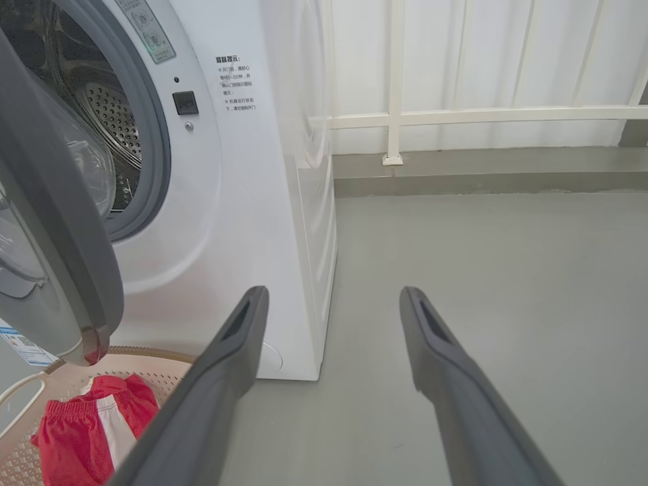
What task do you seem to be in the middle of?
I seem to be doing laundry, moving clothes between a basket and a washer.
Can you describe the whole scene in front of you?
A white front-loading washing machine stands on a grey floor with its round door open. A basket holding red and white clothing sits below the door, and a white railing runs along a low ledge at the back. My two grey gripper fingers reach in from the bottom of the view, with nothing between them.
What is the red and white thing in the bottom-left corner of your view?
It is a piece of red clothing with a white stripe, lying in a basket.
How far away from the viewer does the spot at x=413, y=77 sit? No need to be exact.
Around 1161 millimeters.
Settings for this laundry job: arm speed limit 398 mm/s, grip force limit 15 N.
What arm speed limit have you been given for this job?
398 mm/s
